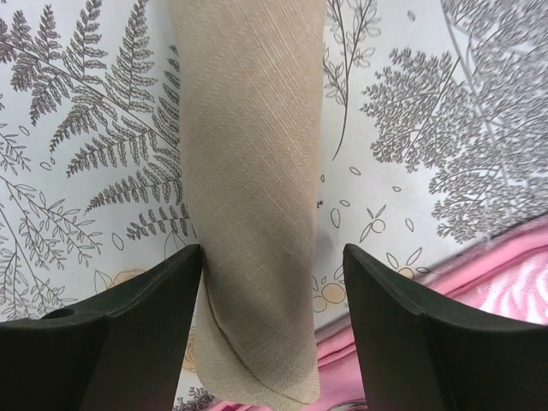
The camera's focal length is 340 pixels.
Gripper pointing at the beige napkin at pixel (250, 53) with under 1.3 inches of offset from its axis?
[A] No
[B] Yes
[A] No
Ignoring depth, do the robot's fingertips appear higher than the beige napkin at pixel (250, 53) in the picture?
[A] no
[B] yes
[A] no
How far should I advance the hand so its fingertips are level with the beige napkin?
0.8 inches.
